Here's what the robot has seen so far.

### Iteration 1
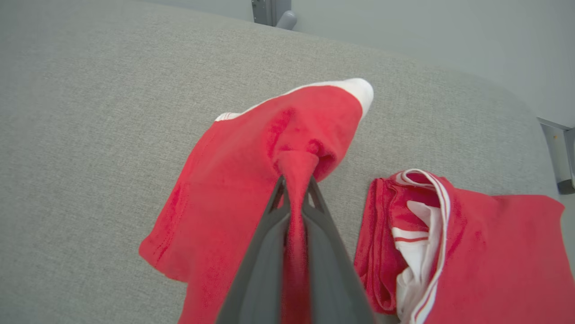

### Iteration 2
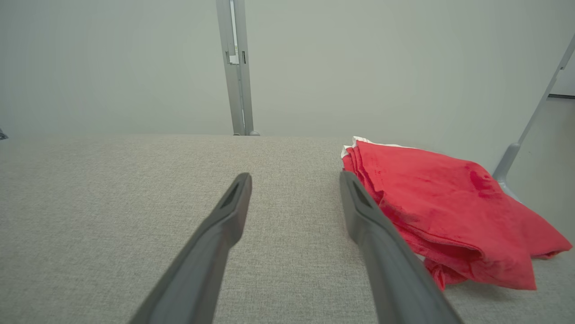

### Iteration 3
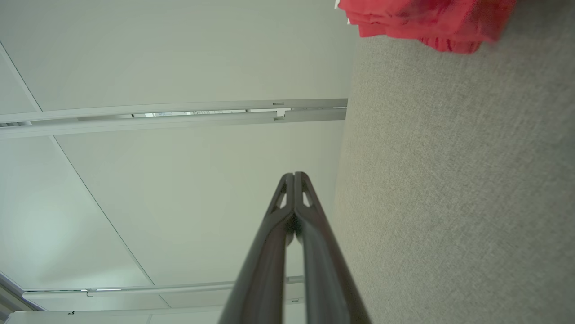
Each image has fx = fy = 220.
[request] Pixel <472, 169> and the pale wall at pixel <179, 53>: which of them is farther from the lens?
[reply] The pale wall at pixel <179, 53>.
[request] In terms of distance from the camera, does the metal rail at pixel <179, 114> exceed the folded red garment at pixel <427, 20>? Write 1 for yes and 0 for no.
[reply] 1
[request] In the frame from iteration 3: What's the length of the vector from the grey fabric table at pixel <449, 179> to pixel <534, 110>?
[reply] 6.8 cm.
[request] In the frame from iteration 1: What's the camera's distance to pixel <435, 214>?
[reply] 17.9 cm.
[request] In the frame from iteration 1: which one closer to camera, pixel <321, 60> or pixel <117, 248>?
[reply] Pixel <117, 248>.
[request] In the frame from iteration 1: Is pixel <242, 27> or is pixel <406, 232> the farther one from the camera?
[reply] Pixel <242, 27>.
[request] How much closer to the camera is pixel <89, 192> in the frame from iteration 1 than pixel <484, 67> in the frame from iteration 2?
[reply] 41.8 cm.
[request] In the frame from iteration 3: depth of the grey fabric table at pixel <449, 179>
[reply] 15.9 cm.
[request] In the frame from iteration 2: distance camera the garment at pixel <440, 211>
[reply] 19.0 cm.
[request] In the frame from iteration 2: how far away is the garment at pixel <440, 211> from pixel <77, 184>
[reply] 45.0 cm.
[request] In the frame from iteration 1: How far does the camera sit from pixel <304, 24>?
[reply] 59.6 cm.
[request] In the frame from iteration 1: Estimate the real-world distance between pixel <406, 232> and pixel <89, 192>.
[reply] 30.2 cm.
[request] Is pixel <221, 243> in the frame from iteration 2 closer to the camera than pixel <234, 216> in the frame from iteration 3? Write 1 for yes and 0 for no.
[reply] 1
